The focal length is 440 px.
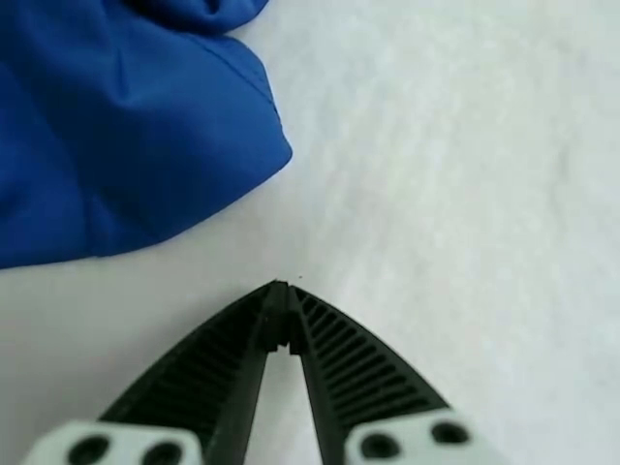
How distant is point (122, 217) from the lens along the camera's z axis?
0.442 ft

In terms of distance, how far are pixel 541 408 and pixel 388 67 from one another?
0.111 metres

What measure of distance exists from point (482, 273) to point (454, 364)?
0.028 m

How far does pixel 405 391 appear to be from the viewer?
85mm

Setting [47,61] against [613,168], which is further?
[613,168]

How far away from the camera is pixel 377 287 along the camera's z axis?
0.134 metres

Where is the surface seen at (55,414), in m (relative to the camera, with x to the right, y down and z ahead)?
(-0.084, 0.060, 0.145)

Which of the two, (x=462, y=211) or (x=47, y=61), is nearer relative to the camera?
(x=47, y=61)

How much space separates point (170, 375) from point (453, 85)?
11.4cm

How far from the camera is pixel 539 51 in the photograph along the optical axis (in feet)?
0.435

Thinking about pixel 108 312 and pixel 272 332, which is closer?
pixel 272 332

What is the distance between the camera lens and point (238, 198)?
13.2 centimetres

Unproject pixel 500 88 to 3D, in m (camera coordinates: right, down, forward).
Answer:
(0.058, -0.044, 0.133)

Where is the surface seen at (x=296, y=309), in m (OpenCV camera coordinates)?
(-0.003, 0.020, 0.113)

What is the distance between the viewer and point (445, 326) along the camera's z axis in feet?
0.429

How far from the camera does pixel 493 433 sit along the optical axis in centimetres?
12.7

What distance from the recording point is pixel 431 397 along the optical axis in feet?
0.274

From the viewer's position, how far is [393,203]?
13.5cm

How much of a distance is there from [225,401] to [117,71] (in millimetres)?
79

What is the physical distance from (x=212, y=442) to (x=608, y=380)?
11.3 cm
